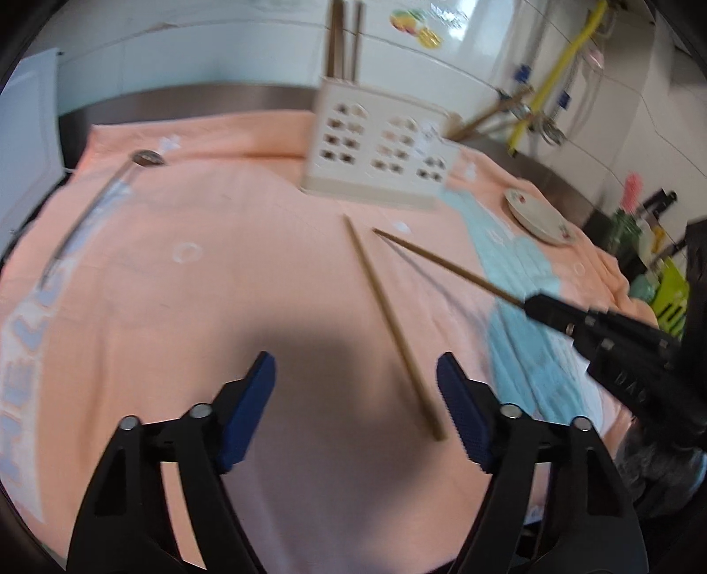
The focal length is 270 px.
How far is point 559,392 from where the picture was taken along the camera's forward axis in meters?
0.198

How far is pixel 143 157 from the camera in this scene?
24.2 cm

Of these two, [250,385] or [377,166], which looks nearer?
[250,385]

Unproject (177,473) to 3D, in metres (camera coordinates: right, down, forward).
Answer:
(-0.097, 0.102, 0.096)

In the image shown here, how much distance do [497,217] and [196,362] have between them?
1.639 feet

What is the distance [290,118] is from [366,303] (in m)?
0.309

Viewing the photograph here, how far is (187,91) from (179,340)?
37.1 centimetres

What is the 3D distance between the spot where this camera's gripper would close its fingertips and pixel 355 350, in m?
0.055

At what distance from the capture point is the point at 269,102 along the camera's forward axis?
0.325m

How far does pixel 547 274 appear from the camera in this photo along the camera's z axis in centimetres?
34.8

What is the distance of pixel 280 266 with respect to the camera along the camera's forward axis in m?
0.221

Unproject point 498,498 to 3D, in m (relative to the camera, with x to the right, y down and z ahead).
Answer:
(0.031, 0.047, 0.040)

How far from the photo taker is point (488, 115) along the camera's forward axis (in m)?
0.244

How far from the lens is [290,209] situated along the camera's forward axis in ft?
0.922

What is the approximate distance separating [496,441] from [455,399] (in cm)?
2.8

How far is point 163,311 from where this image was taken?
0.159 metres

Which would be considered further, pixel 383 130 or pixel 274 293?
pixel 383 130

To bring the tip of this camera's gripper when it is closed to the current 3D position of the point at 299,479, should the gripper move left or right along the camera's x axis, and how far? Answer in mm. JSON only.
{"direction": "left", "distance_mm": 31}

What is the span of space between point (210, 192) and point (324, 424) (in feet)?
0.888

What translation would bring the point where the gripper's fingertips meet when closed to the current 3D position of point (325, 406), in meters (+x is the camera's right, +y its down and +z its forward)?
(-0.018, 0.038, 0.021)

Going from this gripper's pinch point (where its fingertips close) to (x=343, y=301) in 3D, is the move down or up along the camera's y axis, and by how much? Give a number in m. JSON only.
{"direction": "up", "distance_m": 0.022}

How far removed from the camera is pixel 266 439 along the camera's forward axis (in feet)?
0.421

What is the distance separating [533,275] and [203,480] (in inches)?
16.14

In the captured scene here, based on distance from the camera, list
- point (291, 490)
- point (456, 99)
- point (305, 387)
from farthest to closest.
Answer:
1. point (456, 99)
2. point (305, 387)
3. point (291, 490)

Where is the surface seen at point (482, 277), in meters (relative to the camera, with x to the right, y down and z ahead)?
(0.146, -0.009, 0.291)

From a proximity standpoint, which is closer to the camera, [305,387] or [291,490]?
[291,490]

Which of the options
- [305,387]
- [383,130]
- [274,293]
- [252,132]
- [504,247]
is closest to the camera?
[305,387]
